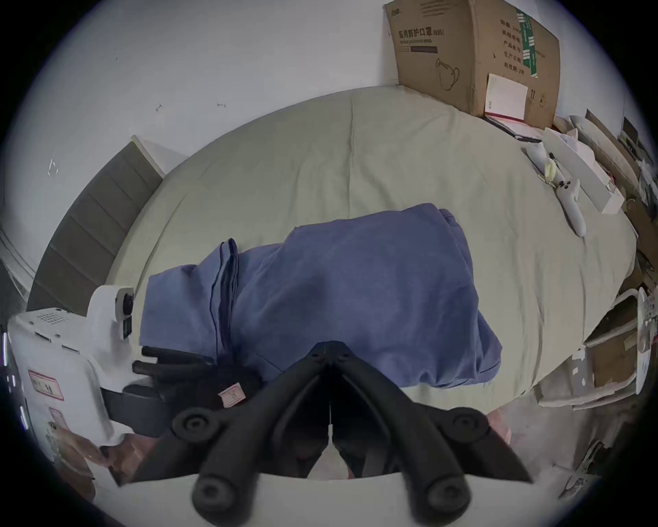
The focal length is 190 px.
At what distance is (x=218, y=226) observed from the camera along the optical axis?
308 mm

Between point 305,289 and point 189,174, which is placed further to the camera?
point 189,174

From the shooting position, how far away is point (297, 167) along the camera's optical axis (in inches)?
13.38

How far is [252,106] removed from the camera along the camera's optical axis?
2.420ft

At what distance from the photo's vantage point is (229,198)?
351 mm

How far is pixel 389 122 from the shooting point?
14.91 inches

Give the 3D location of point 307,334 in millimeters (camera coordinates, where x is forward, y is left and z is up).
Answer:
(149, 17, -57)

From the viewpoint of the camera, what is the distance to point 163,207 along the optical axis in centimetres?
49.9

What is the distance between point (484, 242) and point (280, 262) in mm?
230

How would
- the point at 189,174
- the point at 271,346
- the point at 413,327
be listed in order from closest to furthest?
the point at 413,327
the point at 271,346
the point at 189,174

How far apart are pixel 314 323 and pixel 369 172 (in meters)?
0.239

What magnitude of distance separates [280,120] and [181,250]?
0.604 meters

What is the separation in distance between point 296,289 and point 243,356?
0.089 meters

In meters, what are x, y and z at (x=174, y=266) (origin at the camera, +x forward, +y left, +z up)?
(0.291, 0.289, -0.004)

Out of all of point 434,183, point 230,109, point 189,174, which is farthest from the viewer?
point 230,109

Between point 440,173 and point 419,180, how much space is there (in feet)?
0.143

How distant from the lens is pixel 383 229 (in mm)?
171

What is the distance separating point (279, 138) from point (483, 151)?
51.1 cm

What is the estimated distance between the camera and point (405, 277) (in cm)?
14.0

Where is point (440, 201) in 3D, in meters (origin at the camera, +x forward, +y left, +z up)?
(0.220, -0.146, 0.081)

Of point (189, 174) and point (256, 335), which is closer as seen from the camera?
point (256, 335)

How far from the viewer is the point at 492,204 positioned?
0.198m

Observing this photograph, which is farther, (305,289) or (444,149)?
(444,149)
